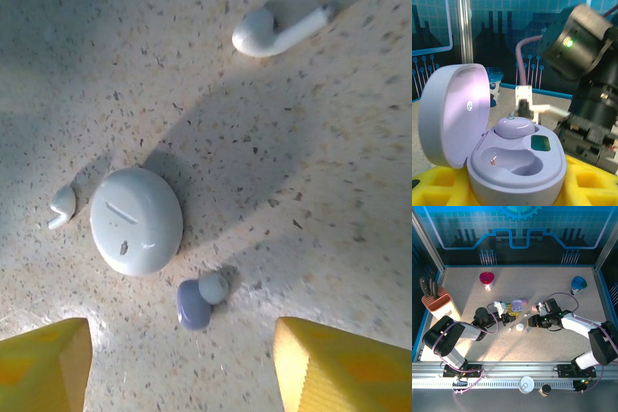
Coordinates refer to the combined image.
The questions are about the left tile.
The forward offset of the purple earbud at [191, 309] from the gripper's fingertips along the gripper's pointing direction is 0.043 metres.
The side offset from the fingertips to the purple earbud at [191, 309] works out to 0.004 metres to the right.
